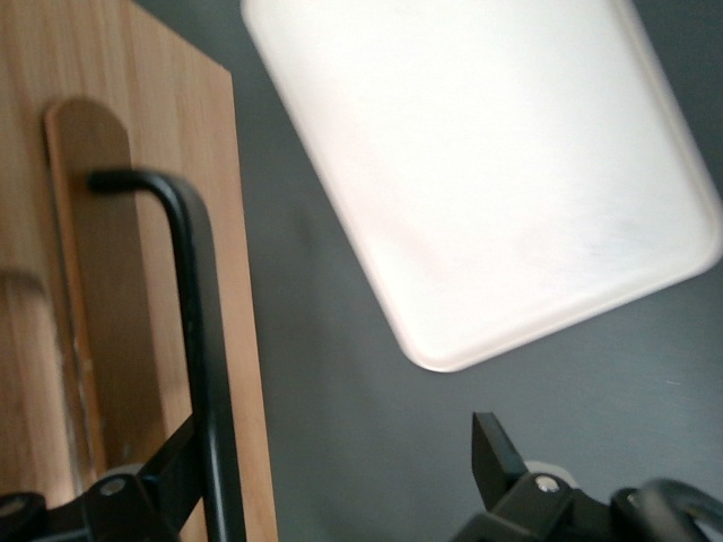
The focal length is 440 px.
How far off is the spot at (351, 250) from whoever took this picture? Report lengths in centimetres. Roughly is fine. ~40 cm
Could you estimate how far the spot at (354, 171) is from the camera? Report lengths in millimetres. ~391 mm
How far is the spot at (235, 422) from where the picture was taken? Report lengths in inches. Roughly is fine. ~8 in
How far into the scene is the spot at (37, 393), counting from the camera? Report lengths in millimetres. ~122 mm
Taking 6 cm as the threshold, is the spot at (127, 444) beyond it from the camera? yes
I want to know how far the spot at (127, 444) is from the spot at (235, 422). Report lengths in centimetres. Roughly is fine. ~7 cm
